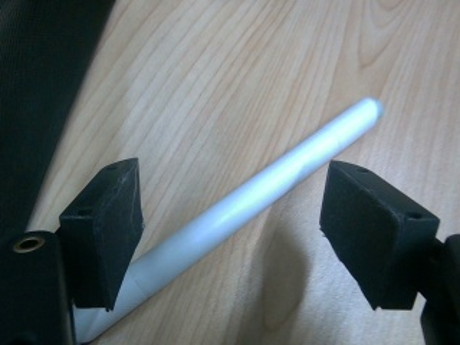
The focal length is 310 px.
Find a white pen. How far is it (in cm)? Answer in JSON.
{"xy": [245, 209], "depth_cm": 11.7}
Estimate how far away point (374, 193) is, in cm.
7.4
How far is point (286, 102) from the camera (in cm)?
14.3
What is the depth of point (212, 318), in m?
0.106
